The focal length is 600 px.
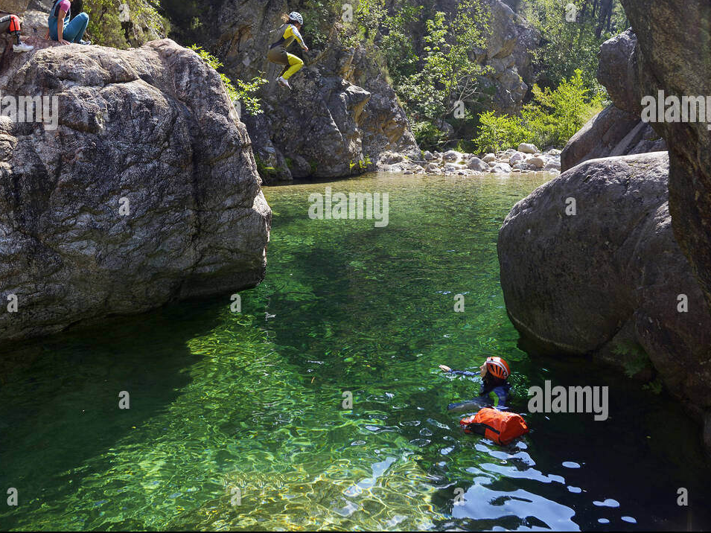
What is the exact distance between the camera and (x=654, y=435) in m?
8.64

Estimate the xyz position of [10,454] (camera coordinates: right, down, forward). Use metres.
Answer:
(-4.71, 2.56, 8.30)

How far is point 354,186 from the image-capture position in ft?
120

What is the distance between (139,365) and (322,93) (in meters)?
33.3

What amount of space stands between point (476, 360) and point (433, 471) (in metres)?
3.93

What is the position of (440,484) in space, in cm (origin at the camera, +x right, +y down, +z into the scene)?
(106, 274, 773)

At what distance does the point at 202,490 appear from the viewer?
25.0 ft

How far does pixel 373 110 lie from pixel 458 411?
4007 cm

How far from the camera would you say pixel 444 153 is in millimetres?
51299

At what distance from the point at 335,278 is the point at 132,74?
7521 mm

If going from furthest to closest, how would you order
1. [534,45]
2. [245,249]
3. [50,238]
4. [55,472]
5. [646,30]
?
1. [534,45]
2. [245,249]
3. [50,238]
4. [55,472]
5. [646,30]

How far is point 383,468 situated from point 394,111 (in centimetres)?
4307

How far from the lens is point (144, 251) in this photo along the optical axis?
13.2 m

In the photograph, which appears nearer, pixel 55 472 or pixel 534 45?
pixel 55 472

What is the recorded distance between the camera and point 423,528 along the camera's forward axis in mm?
6868

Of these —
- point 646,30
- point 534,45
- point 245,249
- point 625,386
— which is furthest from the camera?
point 534,45

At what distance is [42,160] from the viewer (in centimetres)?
1172

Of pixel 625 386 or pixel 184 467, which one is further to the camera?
pixel 625 386

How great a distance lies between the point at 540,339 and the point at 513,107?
55061 millimetres

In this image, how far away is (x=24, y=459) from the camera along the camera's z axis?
8.19 meters

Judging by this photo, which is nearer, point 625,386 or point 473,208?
point 625,386

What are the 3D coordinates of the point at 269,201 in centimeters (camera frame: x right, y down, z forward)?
(-429, -324, 2983)

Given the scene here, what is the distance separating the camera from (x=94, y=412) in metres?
9.59
